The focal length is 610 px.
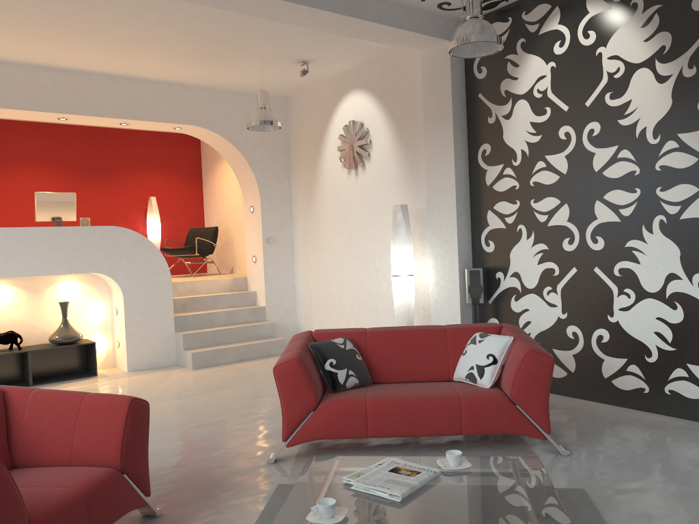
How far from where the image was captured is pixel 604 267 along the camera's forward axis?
4.87 metres

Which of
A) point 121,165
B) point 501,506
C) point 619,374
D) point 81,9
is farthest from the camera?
point 121,165

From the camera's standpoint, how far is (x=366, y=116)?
7.17 metres

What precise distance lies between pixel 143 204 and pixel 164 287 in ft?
11.0

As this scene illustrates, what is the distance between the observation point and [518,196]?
5.50m

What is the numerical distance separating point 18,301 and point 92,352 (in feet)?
3.26

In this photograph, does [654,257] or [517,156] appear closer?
[654,257]

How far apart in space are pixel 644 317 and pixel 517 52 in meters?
2.55

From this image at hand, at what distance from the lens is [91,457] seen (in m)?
2.90

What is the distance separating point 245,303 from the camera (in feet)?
27.6

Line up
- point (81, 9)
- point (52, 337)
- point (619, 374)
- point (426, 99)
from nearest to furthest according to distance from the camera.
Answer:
point (619, 374), point (81, 9), point (426, 99), point (52, 337)

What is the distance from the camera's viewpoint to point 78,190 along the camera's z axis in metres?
9.68

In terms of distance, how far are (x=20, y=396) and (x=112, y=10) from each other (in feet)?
11.7

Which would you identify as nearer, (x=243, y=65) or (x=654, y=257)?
(x=654, y=257)

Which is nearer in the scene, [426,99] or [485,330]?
[485,330]

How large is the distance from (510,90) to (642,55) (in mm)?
1210

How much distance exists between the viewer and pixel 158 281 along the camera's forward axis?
24.4 feet

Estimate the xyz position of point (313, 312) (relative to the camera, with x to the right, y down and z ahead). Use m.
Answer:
(-0.49, 0.70, 8.28)

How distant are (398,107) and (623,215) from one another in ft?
9.44

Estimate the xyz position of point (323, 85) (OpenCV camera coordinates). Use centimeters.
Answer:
(-34, -228, 783)

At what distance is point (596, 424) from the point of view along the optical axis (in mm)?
4405

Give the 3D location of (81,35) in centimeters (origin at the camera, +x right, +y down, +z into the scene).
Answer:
(-256, -216, 579)

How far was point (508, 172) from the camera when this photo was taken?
5.57m
